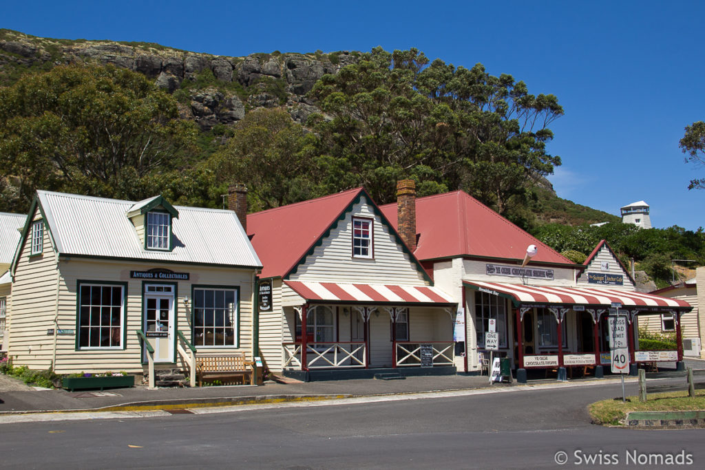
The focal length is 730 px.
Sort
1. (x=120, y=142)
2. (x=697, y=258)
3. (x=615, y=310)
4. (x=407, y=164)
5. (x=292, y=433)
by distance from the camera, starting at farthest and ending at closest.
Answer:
(x=697, y=258) → (x=407, y=164) → (x=120, y=142) → (x=615, y=310) → (x=292, y=433)

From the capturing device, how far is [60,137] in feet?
133

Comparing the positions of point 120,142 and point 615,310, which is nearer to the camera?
point 615,310

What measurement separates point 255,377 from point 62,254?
6.71 m

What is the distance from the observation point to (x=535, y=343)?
101 feet

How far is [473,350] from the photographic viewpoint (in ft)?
91.9

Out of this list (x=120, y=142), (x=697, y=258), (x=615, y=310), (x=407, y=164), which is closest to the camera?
(x=615, y=310)

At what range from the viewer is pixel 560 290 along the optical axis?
29.9 meters

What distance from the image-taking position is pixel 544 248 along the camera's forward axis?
108 ft

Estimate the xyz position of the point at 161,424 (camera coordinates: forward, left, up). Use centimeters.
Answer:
(1472, 385, -381)

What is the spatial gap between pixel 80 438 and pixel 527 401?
39.9 feet

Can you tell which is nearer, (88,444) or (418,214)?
(88,444)

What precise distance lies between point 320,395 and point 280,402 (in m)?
1.32

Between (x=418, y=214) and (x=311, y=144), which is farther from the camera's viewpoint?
(x=311, y=144)

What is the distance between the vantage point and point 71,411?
16422 millimetres

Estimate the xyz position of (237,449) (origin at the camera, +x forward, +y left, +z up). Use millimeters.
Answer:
(11422, 1792, -3347)

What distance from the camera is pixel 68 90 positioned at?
42.8 meters

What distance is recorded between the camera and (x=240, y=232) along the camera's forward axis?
26156 millimetres

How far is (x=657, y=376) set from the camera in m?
28.8

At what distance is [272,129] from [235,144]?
6.07 metres

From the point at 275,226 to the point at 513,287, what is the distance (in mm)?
9819

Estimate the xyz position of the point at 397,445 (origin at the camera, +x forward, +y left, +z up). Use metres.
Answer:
(12.12, -0.75, -3.49)

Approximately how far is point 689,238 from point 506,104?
67.1 feet
